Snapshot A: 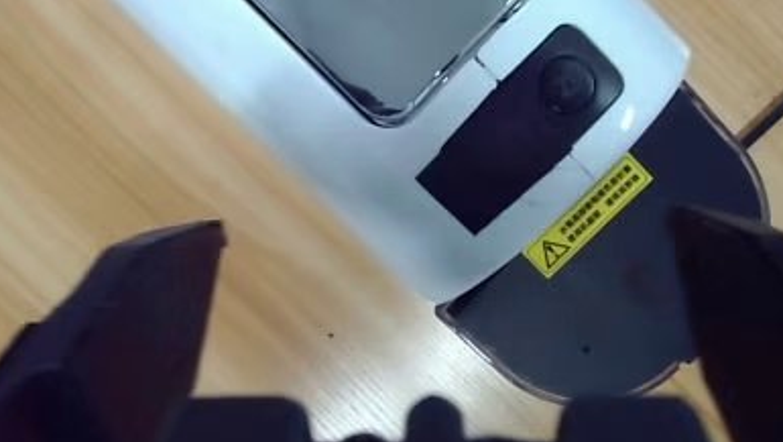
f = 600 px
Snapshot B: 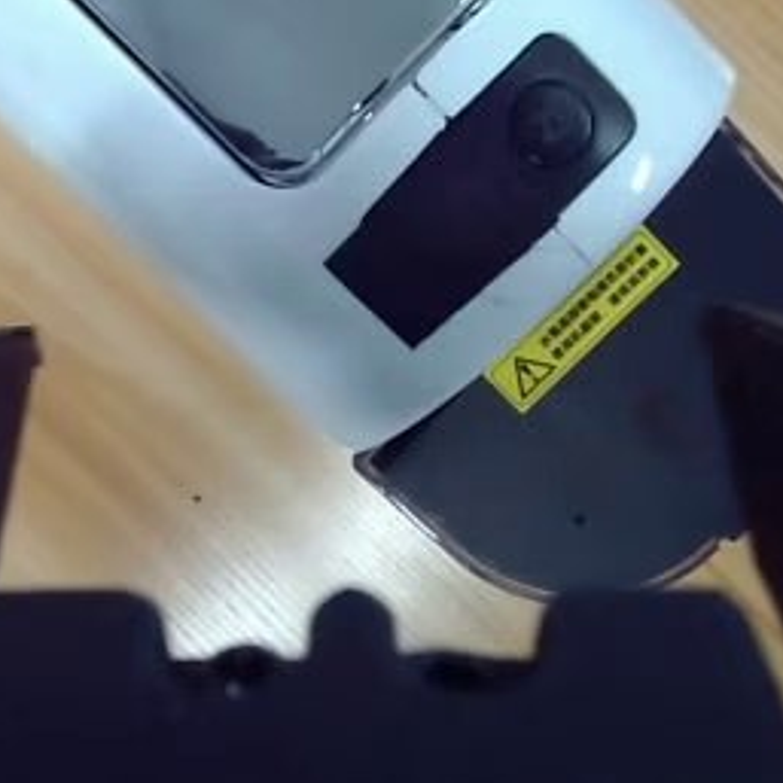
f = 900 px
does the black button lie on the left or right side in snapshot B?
right
